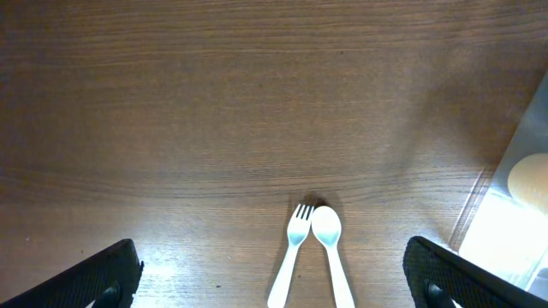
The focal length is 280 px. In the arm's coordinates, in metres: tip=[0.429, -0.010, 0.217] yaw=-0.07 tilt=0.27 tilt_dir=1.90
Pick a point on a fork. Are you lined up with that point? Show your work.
Fork: at (301, 217)
Spot straight below the gripper: (295, 143)
Gap right in the picture ≈ 0.010 m
Gap up in the picture ≈ -0.089 m
Picture right, in the arm's axes = (cos(yaw), sin(yaw)) = (cos(-0.07), sin(-0.07)) = (0.998, -0.070)
Picture up, in the arm's axes = (-sin(yaw), cos(yaw)) = (0.070, 0.998)
Move = gap right × picture right + gap up × picture up = 0.010 × (0.998, -0.070) + (-0.089) × (0.070, 0.998) = (0.004, -0.090) m
Goal = tip + move = (0.429, -0.010) + (0.004, -0.090) = (0.433, -0.100) m
Length of the move = √(0.004² + (-0.090)²) = 0.090 m
Lined up (within 0.02 m)? 0.090 ≥ 0.02, so no
